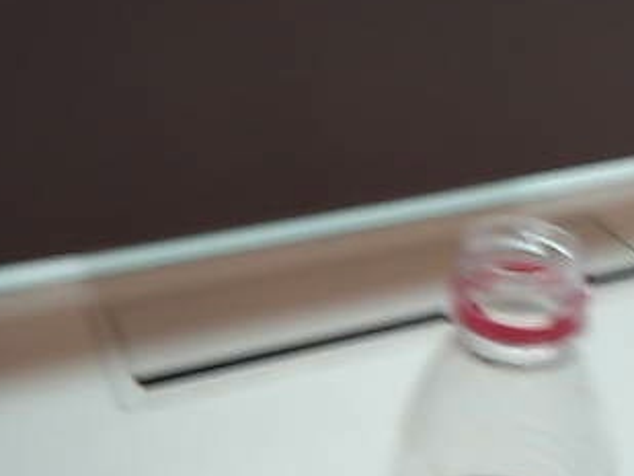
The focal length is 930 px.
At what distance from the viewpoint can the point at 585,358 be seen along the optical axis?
55.6 cm

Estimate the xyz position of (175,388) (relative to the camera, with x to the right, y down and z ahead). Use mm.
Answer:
(-82, 87, 544)

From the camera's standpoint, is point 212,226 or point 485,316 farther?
point 212,226

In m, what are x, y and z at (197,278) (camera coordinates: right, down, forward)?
(-0.082, 0.028, 0.657)

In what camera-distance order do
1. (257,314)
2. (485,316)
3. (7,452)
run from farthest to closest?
(257,314), (7,452), (485,316)

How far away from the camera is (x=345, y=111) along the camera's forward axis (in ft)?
2.153

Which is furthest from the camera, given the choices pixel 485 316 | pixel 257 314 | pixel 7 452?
pixel 257 314

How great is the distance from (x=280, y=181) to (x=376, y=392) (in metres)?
0.196

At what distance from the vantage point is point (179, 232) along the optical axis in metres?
0.663

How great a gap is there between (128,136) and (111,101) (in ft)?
0.084

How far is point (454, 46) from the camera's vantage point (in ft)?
2.157

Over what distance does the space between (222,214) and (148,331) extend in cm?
10.9

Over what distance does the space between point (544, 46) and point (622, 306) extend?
0.664 ft

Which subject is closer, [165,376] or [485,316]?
[485,316]

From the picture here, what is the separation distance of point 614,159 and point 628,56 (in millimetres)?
89

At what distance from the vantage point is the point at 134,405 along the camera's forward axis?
53.1cm

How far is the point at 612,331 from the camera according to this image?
58.5 centimetres

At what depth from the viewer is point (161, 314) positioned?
0.616 metres

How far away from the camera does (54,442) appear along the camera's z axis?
1.656 ft

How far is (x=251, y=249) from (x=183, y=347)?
131mm

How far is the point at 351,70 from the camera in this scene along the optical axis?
64.1 centimetres

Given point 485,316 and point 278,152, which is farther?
point 278,152

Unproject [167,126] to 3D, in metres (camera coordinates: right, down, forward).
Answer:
(-0.094, -0.070, 0.618)
